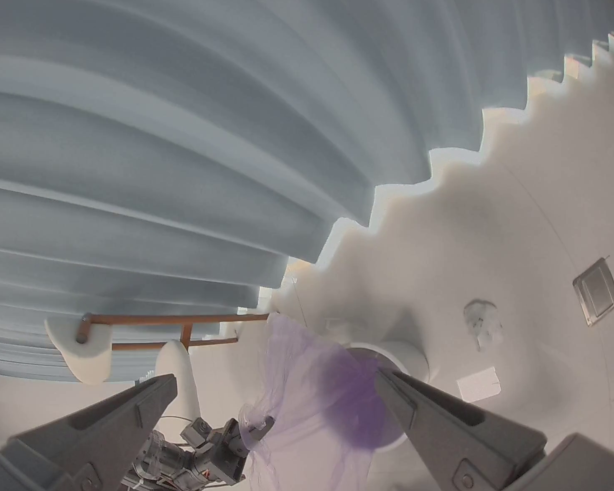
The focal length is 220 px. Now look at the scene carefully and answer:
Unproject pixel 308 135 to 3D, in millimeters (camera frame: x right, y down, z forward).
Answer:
(7, -226, 430)

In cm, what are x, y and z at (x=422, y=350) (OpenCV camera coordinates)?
(31.6, 26.9, 50.6)

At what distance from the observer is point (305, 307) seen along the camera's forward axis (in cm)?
79.5

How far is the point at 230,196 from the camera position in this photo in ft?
1.563

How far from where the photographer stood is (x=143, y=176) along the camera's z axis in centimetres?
33.6

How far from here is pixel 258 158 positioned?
14.86 inches

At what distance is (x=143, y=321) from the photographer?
48.5 cm

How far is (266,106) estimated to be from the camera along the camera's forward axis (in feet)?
1.149

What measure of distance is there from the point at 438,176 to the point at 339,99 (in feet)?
1.322

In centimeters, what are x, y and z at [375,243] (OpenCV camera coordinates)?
(21.6, -1.0, 67.9)

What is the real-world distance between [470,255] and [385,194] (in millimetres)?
316

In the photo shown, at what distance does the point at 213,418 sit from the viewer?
101.3 cm

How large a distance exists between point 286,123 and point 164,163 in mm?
246

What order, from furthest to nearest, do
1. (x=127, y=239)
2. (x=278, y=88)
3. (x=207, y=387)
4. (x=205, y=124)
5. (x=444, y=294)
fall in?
(x=207, y=387) → (x=444, y=294) → (x=127, y=239) → (x=278, y=88) → (x=205, y=124)

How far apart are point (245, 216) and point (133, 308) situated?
0.511 metres

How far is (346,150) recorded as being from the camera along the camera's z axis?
0.509 meters

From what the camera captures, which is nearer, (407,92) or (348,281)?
(407,92)

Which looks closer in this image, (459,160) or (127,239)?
(127,239)

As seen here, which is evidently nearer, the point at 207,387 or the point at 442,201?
the point at 442,201

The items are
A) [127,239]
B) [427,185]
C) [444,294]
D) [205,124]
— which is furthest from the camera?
[427,185]

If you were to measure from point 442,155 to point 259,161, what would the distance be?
54.0cm

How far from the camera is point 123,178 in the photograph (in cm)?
31.2

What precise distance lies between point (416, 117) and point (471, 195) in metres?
0.255
